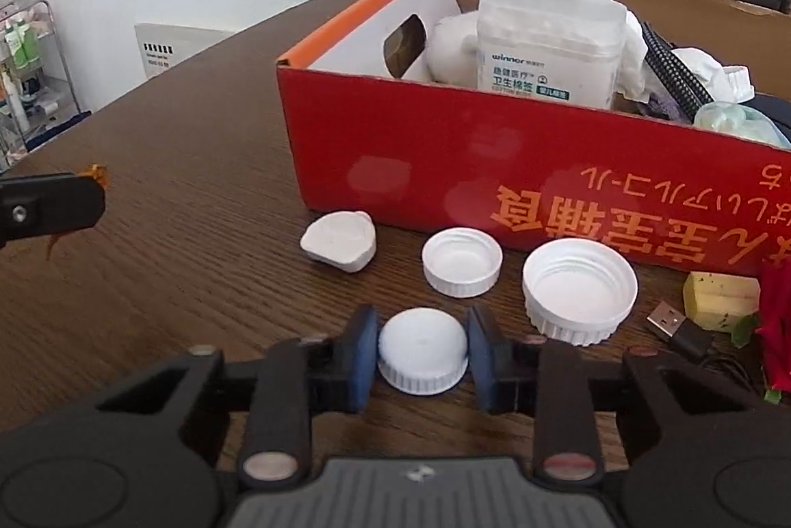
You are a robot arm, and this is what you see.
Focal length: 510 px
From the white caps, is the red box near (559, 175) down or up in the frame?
Up
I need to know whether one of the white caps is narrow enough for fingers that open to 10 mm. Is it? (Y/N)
N
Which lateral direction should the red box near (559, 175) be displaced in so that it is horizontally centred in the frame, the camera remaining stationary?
Left
